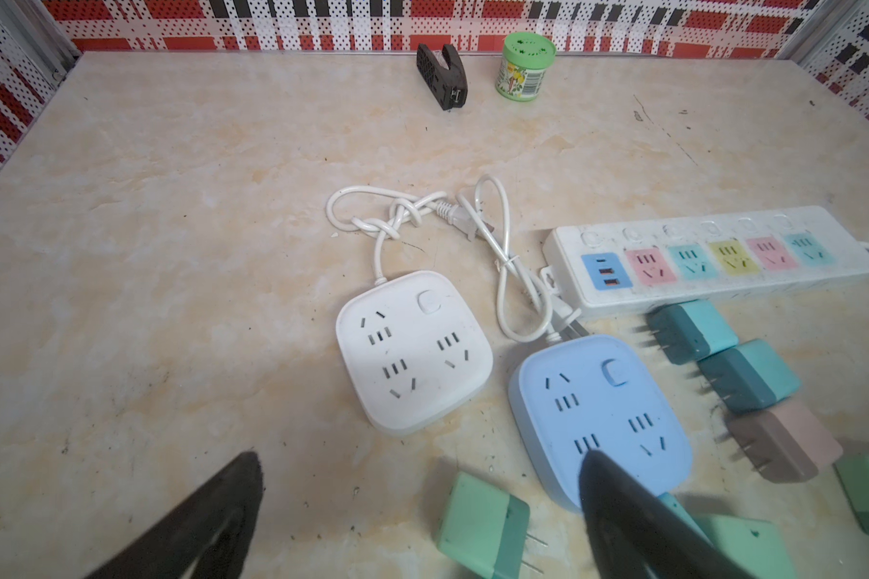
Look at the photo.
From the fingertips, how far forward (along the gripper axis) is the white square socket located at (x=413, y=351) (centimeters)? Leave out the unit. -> 12.3
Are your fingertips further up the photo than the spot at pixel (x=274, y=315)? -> No
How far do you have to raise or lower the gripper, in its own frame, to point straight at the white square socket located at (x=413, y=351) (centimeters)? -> down: 5.2
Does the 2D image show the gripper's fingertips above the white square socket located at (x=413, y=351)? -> No
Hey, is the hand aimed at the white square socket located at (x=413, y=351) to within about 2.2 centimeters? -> No
